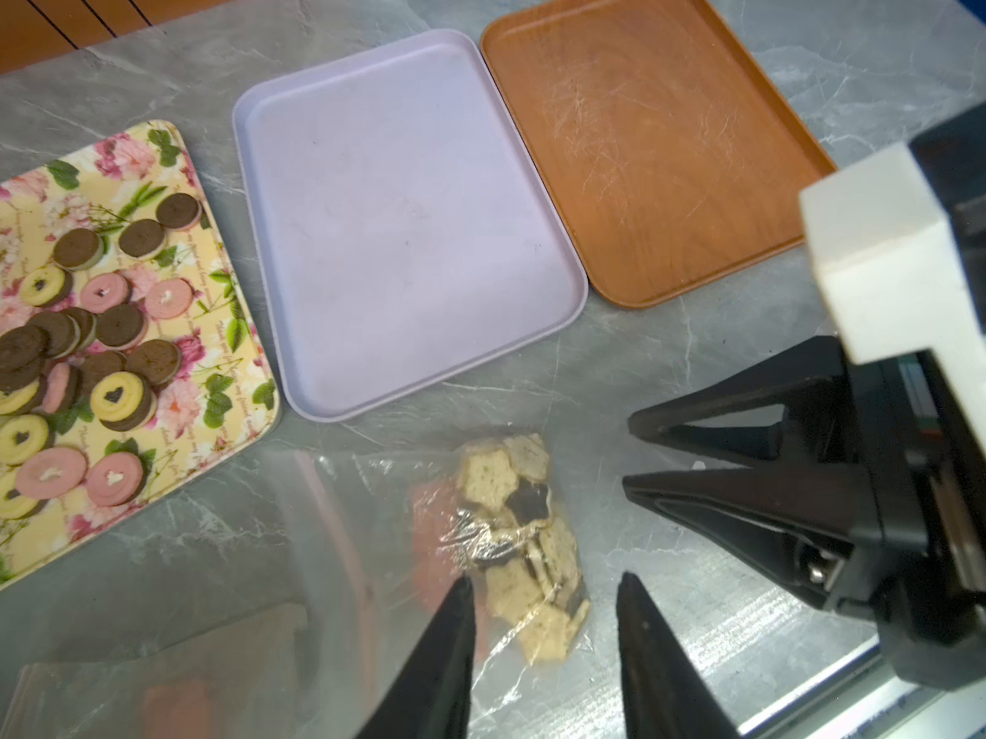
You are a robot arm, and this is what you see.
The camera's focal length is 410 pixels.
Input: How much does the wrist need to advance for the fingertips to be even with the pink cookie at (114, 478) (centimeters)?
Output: 14.0
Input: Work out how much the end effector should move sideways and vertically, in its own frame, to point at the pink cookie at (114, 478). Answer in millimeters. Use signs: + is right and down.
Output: (-274, 91)
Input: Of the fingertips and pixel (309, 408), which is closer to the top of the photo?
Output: pixel (309, 408)
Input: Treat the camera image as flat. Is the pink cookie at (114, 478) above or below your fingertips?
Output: above
